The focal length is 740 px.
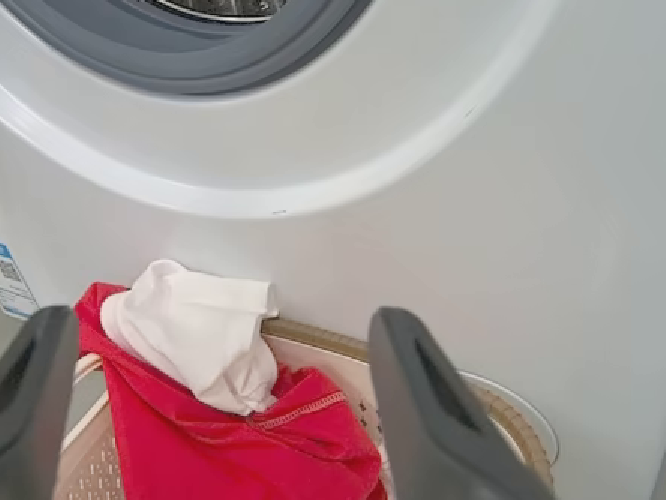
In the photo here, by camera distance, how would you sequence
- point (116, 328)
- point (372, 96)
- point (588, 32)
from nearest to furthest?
point (588, 32), point (372, 96), point (116, 328)

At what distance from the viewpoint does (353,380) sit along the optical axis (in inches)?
20.12

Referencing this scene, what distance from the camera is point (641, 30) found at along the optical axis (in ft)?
1.035

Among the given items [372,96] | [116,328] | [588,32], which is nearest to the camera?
[588,32]

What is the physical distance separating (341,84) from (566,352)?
0.638 feet

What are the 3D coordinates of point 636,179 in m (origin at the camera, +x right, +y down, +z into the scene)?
(0.132, -0.031, 0.356)

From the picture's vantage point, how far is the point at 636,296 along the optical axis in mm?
396

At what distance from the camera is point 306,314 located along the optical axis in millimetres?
511

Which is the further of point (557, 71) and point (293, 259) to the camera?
point (293, 259)

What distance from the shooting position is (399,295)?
1.512 feet

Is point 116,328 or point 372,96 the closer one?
point 372,96

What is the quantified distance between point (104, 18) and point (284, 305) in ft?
0.755

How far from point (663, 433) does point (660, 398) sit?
0.030 m

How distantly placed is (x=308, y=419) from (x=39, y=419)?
0.426 m

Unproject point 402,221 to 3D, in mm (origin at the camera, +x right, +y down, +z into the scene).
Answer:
(37, -16, 423)

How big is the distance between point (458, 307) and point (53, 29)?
0.314 metres

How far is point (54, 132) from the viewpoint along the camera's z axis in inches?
20.55

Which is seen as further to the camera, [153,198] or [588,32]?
[153,198]

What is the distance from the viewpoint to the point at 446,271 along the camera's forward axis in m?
0.435

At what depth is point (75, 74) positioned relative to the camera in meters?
0.486

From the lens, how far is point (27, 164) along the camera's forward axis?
0.539 m

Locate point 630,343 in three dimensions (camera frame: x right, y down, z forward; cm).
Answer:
(15.3, 4.9, 41.7)

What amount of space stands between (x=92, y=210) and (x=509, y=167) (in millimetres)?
313
